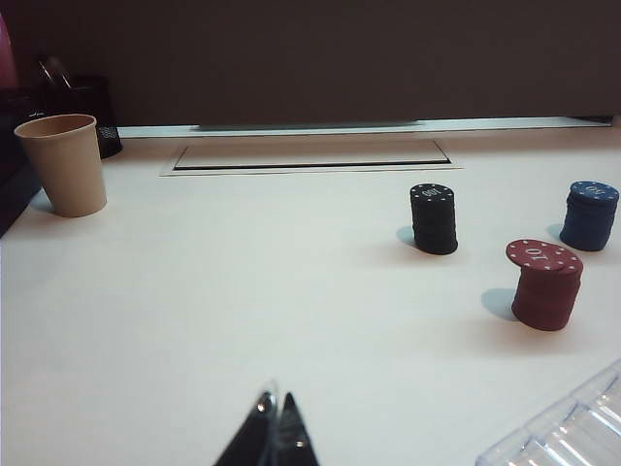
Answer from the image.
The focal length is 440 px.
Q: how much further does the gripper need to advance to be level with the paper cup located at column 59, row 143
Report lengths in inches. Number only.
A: 14.0
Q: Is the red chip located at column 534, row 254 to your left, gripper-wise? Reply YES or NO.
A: NO
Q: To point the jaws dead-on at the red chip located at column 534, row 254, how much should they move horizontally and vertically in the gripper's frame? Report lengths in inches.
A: right: 6.2 / down: 3.3
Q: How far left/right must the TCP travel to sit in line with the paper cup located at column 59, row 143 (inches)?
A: left: 9.8
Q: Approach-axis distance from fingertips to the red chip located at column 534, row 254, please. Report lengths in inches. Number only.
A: 8.0
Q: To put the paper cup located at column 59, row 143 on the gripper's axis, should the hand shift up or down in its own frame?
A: down
